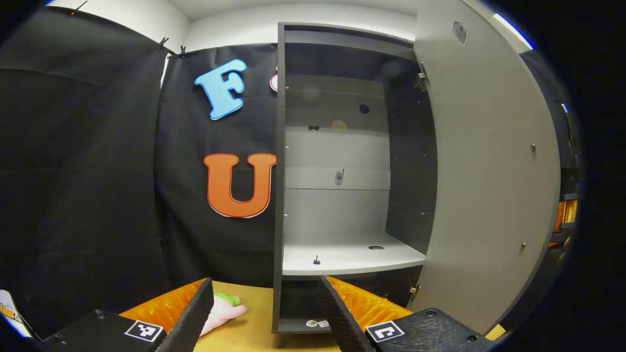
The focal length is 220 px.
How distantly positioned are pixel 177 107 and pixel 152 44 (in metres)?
0.440

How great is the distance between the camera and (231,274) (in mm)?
773

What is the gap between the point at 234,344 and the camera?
0.380 metres

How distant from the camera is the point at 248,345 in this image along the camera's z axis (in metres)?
0.390

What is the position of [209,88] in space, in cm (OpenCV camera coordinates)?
(-44.2, -46.1, 79.9)

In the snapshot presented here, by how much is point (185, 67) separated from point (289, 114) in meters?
0.672

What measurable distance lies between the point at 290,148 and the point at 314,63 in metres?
0.308

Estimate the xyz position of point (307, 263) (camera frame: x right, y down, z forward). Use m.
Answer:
(-0.005, 0.206, 0.409)

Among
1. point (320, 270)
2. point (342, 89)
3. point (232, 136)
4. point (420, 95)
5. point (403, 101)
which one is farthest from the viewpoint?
point (232, 136)

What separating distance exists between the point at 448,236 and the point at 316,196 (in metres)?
0.404

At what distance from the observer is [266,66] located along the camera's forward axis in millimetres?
850

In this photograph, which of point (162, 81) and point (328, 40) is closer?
point (328, 40)

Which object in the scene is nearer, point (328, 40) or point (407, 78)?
point (328, 40)

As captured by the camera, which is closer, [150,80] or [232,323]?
[232,323]

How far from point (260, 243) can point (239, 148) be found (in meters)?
0.447

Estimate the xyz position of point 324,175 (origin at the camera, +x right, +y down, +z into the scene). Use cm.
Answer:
(3.5, -0.2, 64.6)

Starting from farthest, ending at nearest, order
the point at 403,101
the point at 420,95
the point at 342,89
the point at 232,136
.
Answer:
the point at 232,136, the point at 342,89, the point at 403,101, the point at 420,95

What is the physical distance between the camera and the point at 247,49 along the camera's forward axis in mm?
839

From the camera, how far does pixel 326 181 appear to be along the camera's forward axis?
2.120 feet

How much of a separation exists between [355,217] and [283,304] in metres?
0.373

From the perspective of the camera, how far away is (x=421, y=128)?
494 mm

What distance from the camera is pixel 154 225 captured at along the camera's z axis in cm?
68.2

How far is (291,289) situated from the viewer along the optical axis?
0.564 m
